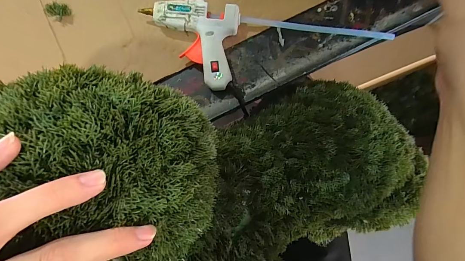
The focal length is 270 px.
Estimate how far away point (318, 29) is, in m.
0.361
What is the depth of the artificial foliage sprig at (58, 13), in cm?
37.7
